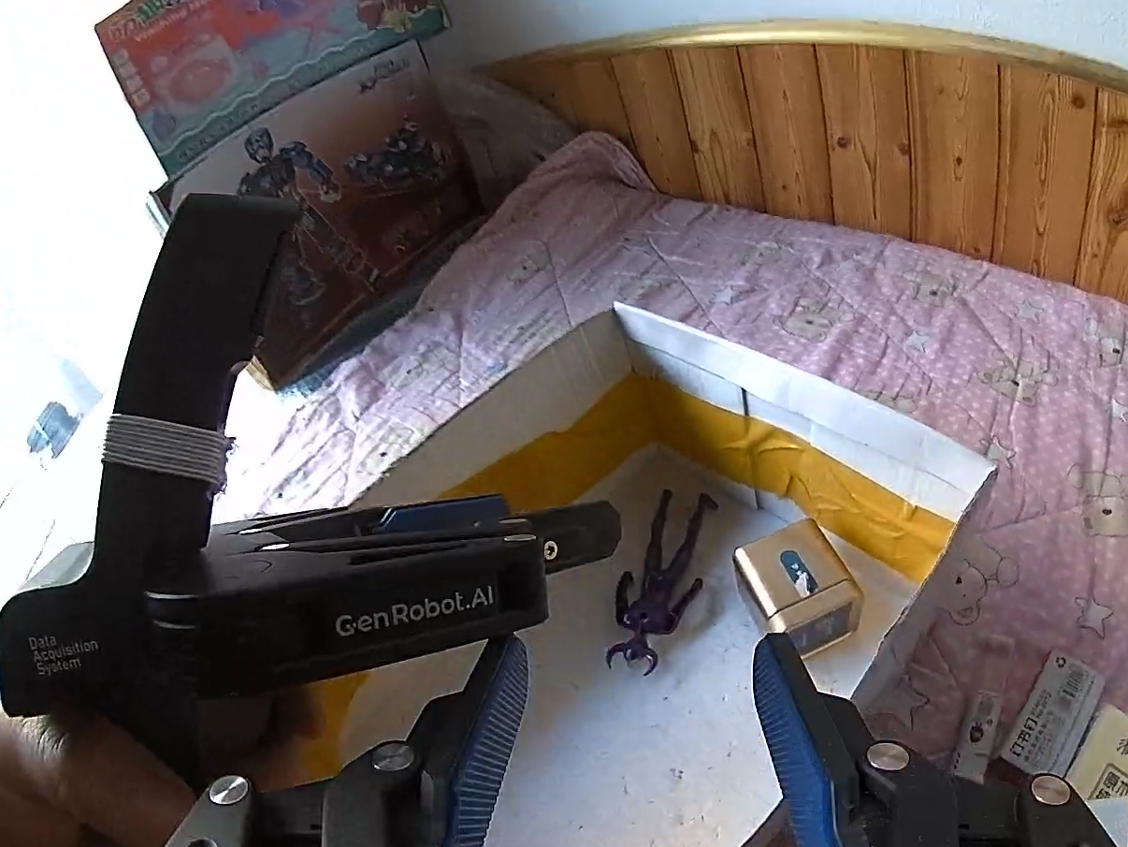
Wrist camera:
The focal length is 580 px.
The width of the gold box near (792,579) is 4.9cm.
